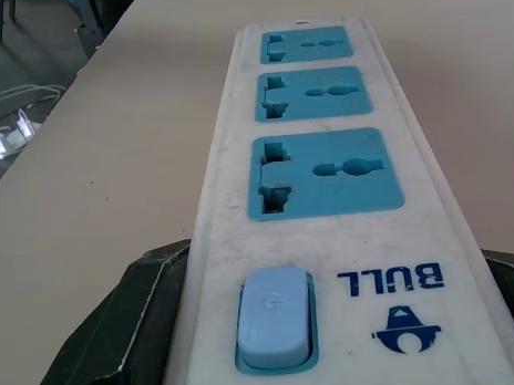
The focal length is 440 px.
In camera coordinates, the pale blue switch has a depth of 3 inches.
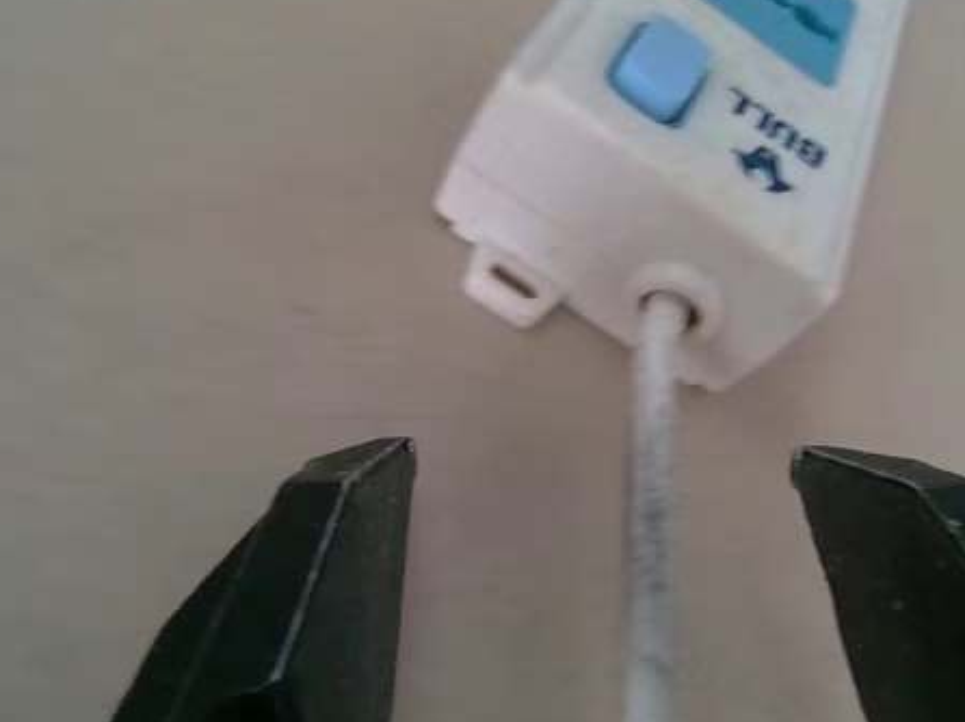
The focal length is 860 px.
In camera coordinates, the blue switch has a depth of 5 inches.
